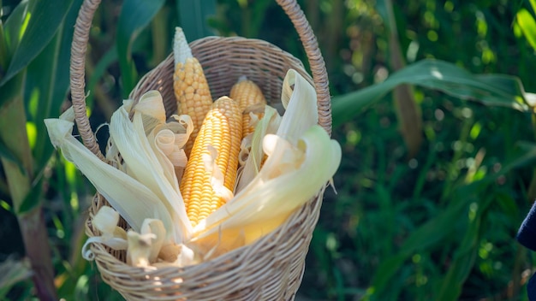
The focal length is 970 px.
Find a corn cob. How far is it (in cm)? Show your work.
Location: (190, 85)
Endpoints: (178, 27), (188, 156)
Apparent size = √((188 − 178)² + (156 − 27)²) = 129 px
Physical size ≈ 17.5 cm
Distance = focal length × physical size ÷ apparent size = 970 × 17.5 ÷ 129 = 131.6 cm
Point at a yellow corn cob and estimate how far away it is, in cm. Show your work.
Location: (225, 160)
Endpoints: (194, 225), (230, 100)
Apparent size = √((230 − 194)² + (225 − 100)²) = 130 px
Physical size ≈ 16.5 cm
Distance = focal length × physical size ÷ apparent size = 970 × 16.5 ÷ 130 = 123.1 cm
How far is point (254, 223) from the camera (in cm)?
112.8
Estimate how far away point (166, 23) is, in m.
1.813
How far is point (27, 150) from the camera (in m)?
1.411
